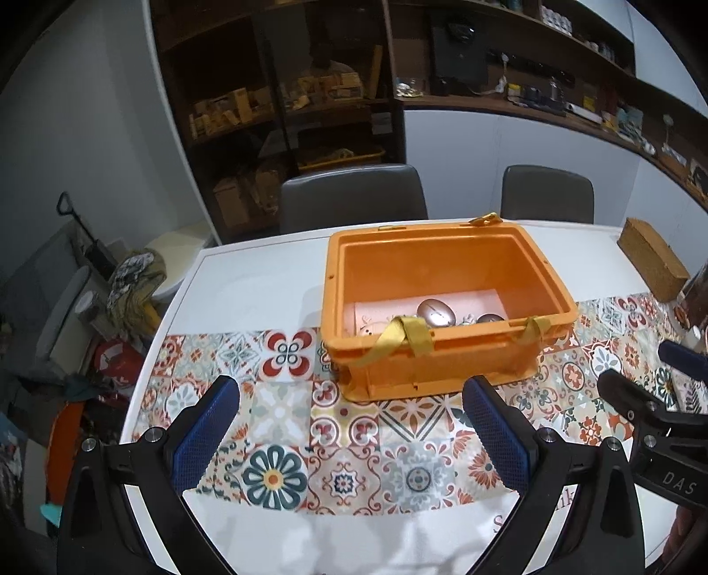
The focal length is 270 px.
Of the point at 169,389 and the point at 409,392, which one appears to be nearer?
the point at 409,392

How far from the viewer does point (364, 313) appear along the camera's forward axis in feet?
1.46

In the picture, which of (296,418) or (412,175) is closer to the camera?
(296,418)

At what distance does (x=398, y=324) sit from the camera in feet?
0.81

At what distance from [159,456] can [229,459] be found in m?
0.33

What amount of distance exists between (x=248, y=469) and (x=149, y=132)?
1.61 meters

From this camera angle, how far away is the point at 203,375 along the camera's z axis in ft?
1.34

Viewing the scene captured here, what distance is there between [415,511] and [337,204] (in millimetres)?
658

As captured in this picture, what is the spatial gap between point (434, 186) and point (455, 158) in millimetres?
141

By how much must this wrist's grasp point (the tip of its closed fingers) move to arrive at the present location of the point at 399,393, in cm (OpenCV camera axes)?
(6.4, 8.7, 21.1)

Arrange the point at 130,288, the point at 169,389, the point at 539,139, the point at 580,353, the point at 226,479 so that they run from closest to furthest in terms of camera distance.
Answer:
the point at 226,479
the point at 580,353
the point at 169,389
the point at 539,139
the point at 130,288

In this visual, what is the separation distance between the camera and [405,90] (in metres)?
0.81

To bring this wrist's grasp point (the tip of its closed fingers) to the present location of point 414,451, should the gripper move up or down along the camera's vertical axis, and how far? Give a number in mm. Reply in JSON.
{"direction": "down", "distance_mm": 155}

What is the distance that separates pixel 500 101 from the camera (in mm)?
881

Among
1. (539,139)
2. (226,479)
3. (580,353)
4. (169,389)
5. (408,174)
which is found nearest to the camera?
(226,479)

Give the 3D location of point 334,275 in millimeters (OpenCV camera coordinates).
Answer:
(-19, -30, 318)

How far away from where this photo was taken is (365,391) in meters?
0.35

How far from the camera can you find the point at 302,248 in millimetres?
615

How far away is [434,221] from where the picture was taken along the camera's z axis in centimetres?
62.9

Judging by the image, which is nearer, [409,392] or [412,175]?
[409,392]

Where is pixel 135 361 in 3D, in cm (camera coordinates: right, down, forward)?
(-128.1, 35.8, 121.6)

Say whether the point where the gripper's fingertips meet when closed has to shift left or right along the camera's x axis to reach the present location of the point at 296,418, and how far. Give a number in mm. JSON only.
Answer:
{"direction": "left", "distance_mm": 75}

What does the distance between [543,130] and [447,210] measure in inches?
23.24

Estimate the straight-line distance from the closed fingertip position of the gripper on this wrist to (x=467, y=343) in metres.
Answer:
0.17

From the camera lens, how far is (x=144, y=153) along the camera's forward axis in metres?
1.02

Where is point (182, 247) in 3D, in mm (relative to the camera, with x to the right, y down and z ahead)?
(-888, -283, 1222)

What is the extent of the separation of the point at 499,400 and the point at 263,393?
36.2cm
